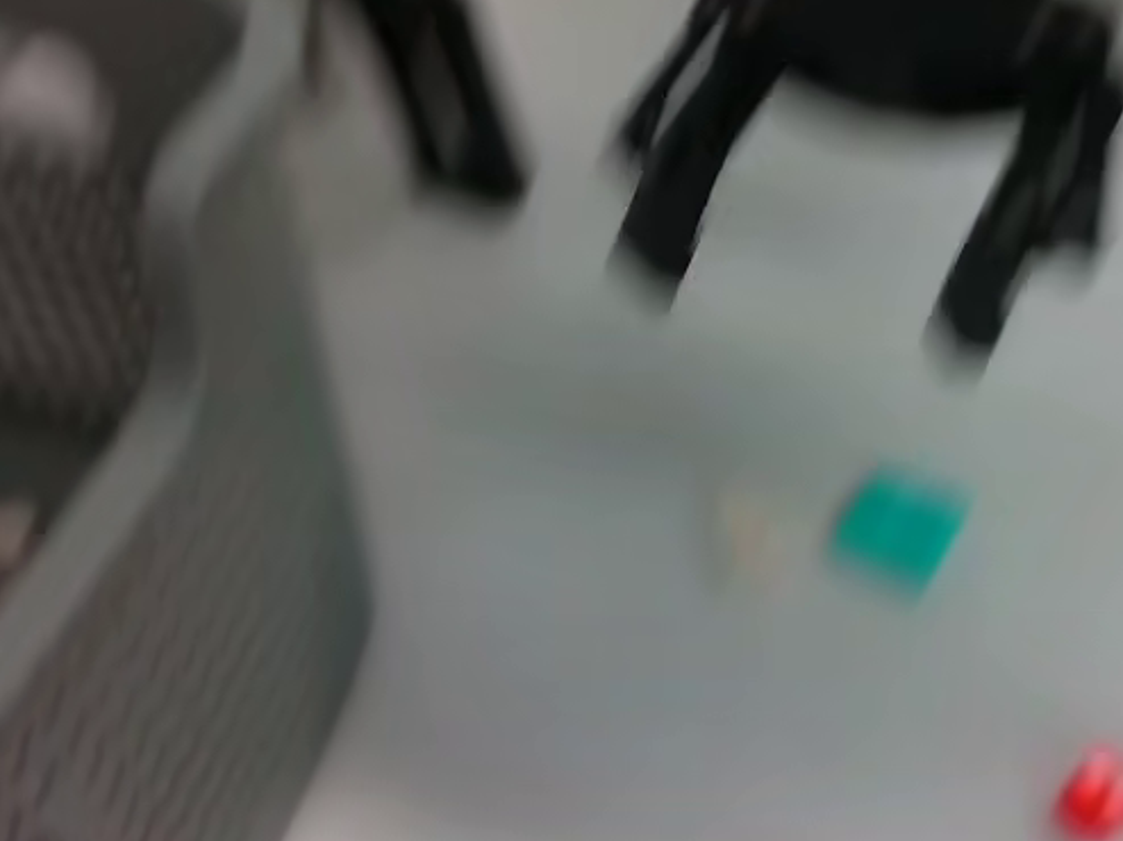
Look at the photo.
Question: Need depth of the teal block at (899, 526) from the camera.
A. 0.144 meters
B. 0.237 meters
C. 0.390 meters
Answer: C

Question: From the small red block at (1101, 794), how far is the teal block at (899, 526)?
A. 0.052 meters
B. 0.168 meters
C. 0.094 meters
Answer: C

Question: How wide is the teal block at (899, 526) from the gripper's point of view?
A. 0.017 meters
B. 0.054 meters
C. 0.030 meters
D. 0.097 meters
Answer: C

